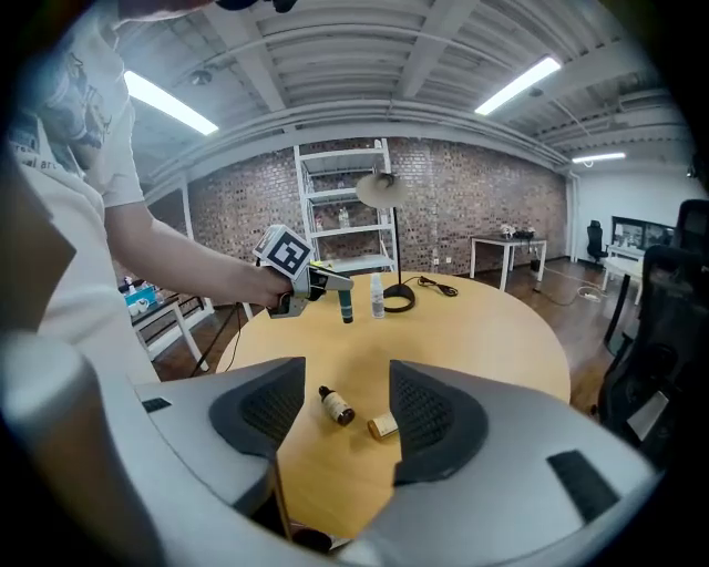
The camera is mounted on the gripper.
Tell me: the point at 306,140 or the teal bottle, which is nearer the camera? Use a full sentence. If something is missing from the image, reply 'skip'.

Between the teal bottle and the point at 306,140, the nearer to the camera turns out to be the teal bottle.

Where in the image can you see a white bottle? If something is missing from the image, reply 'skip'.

377,298

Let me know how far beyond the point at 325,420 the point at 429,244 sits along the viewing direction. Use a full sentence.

Along the optical axis, the point at 429,244 is offset behind the point at 325,420 by 2.291 m.

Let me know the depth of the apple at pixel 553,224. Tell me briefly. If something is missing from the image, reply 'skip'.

skip

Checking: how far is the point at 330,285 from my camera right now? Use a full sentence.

The range from the camera to the point at 330,285 is 0.316 m.

